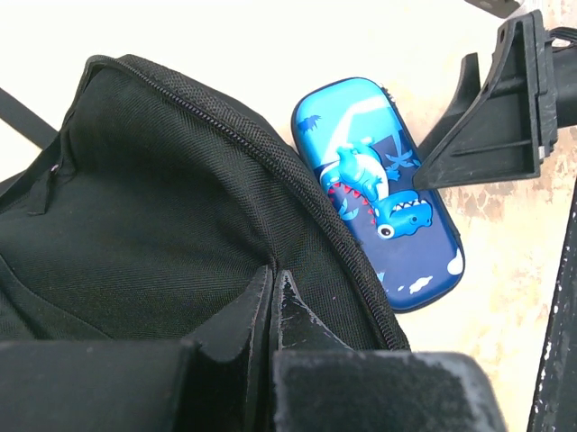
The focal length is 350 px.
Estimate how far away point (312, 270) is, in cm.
15.8
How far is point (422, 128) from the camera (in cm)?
41.0
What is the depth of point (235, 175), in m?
0.152
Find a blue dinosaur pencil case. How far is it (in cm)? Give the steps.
Position in the image: (353, 139)
Edges: (325, 86), (435, 299)
Apparent span = sqrt((435 - 325)^2 + (299 - 86)^2) = 240 px
Real span: about 22.4 cm
Depth = focal length * real span / apparent span = 350 * 22.4 / 240 = 32.7 cm
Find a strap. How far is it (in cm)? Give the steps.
Position in the image: (19, 117)
Edges: (15, 129), (30, 109)
Apparent span = sqrt((30 - 15)^2 + (129 - 109)^2) = 25 px
Real span: about 2.5 cm
Depth = focal length * real span / apparent span = 350 * 2.5 / 25 = 35.0 cm
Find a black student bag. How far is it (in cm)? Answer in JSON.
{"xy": [177, 252], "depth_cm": 19.2}
